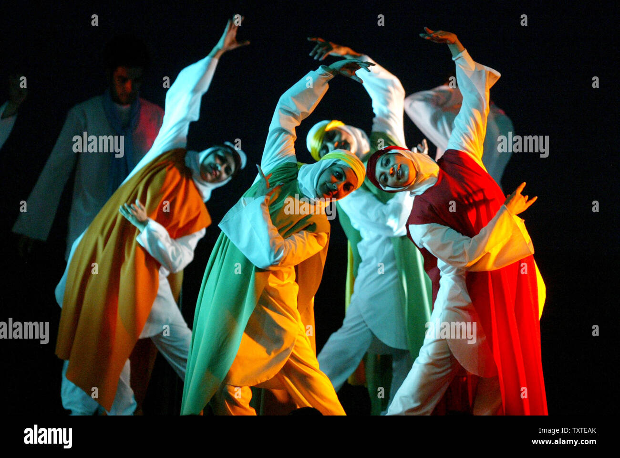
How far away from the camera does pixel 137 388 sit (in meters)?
4.19

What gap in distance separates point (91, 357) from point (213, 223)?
100cm

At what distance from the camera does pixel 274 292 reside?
3.93 meters

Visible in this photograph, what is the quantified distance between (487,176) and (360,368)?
4.39 ft

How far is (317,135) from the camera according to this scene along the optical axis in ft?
14.4

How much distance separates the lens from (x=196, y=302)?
14.0 ft

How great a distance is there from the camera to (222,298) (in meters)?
3.92

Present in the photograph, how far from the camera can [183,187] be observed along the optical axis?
4.23 meters

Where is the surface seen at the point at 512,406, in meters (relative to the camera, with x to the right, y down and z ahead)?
(1.07, 0.94, 3.93)

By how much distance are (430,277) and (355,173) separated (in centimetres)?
73

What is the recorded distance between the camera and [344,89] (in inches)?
176

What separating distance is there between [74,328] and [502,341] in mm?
2365

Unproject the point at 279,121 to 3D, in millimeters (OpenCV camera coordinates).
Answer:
(-171, -598, 4121)

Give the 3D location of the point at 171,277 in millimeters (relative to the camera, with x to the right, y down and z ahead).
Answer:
(-785, 274, 4223)

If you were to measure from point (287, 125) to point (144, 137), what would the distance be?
34.1 inches

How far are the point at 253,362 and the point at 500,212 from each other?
155cm

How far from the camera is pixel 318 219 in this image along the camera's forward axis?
403 centimetres

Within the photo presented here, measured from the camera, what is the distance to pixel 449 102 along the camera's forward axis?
4406 mm
